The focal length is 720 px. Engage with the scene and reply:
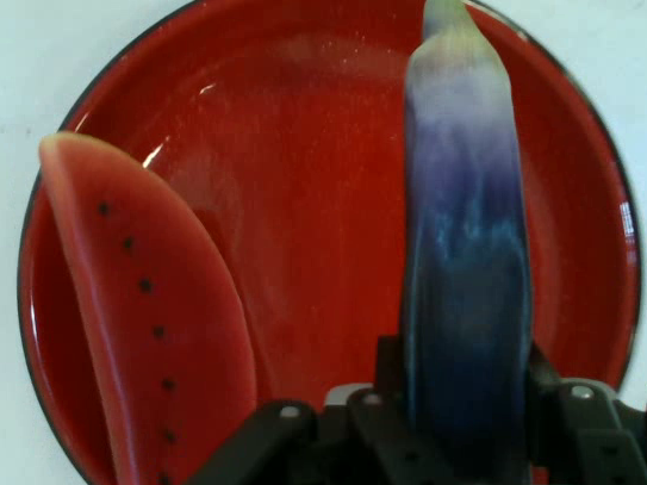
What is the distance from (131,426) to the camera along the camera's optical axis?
0.757 feet

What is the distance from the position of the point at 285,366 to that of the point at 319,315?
0.086 ft

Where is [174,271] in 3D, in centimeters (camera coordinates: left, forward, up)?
(5.3, 25.8, -1.0)

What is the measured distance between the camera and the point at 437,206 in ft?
0.478

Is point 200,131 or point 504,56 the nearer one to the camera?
point 504,56

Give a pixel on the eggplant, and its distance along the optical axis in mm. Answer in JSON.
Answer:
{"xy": [464, 260], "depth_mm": 145}

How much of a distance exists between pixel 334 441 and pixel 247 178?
198mm

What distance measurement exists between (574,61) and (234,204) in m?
0.158

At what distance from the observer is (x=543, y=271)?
0.967ft

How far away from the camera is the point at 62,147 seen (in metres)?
0.234

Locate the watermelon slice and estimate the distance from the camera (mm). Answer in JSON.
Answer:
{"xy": [141, 308], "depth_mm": 242}

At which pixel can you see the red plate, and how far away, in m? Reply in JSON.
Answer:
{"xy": [321, 140], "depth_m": 0.316}

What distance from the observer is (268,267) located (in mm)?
312

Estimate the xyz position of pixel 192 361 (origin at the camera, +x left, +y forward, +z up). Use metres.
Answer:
(0.047, 0.256, -0.042)

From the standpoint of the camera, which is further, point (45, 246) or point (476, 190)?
point (45, 246)

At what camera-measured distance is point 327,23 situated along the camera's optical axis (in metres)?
0.303

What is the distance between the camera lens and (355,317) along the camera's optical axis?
0.305 m

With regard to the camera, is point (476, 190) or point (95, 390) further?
point (95, 390)

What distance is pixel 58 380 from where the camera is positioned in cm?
28.7

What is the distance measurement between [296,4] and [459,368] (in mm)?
196
